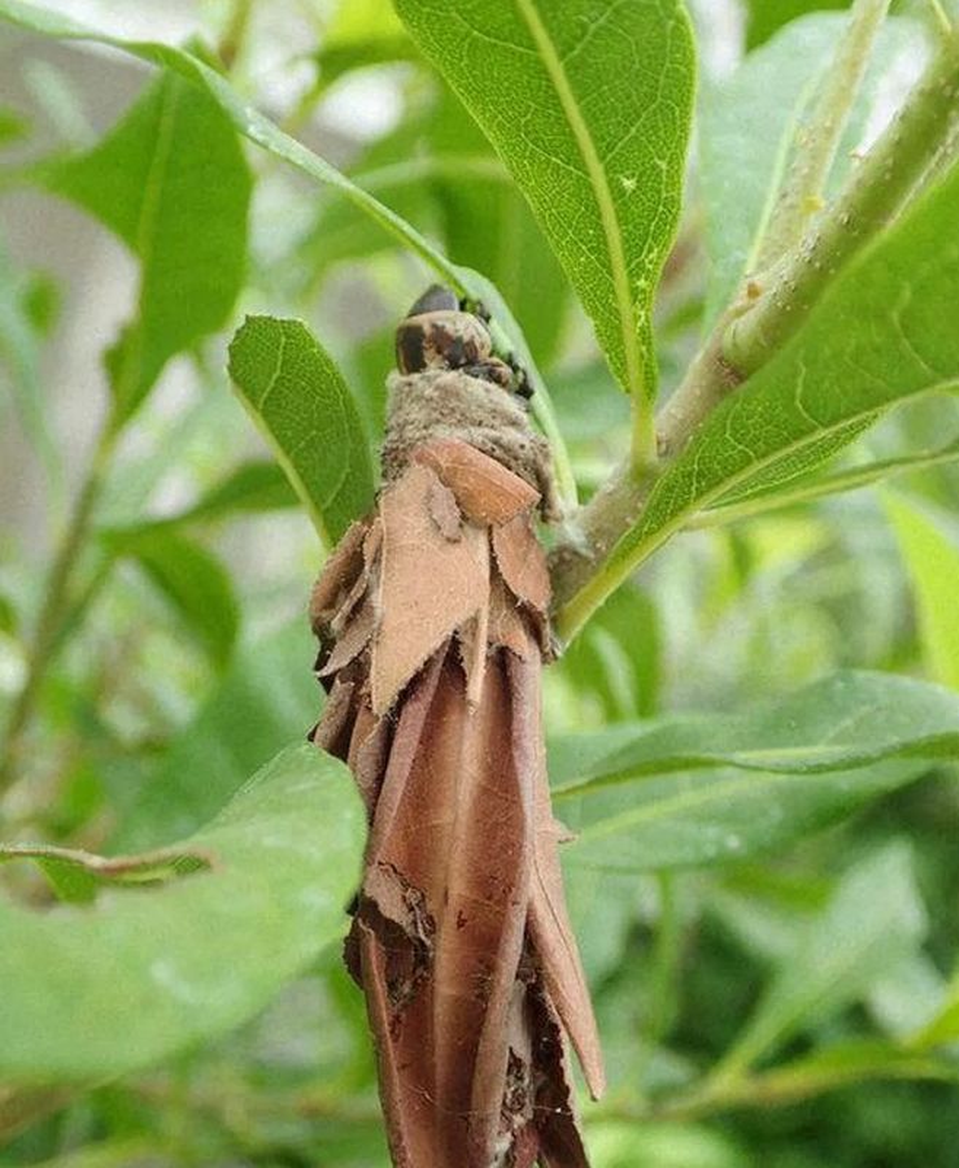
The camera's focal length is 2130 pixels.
Please report the distance between the lens and the green leaf near (165, 222). In m, please. Round it. Tell me briefly. It's about 0.14 m away.
Could you check if the brown dried leaf piece near (478, 481) is closer to the camera than 0.053 m? no
Does the spot at (635, 302) fall at a range of less than 0.22 m from the camera? yes
